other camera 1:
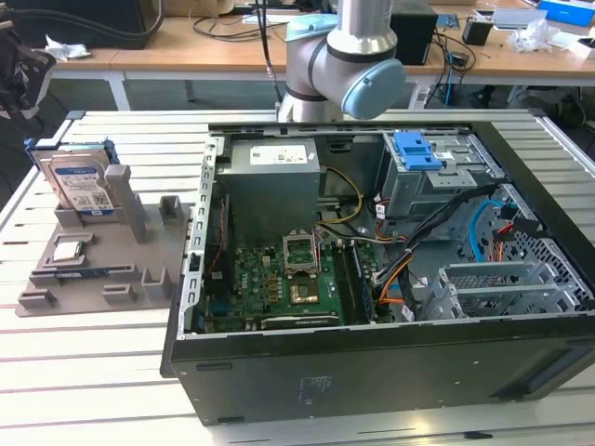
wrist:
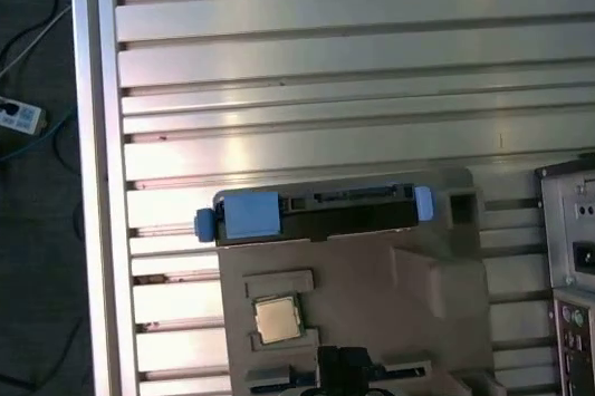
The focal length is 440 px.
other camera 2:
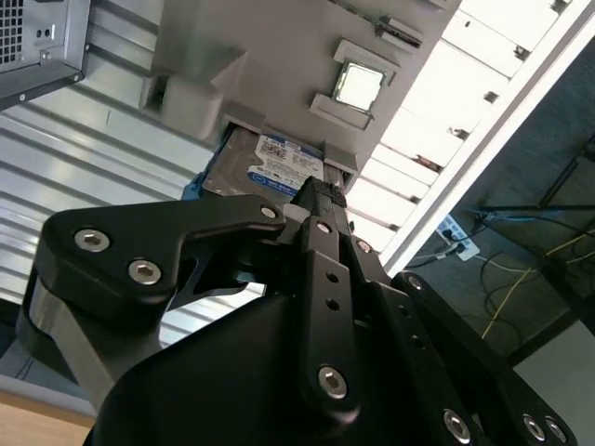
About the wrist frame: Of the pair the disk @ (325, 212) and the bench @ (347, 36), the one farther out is the bench.
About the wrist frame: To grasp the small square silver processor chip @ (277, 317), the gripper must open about 36 millimetres.
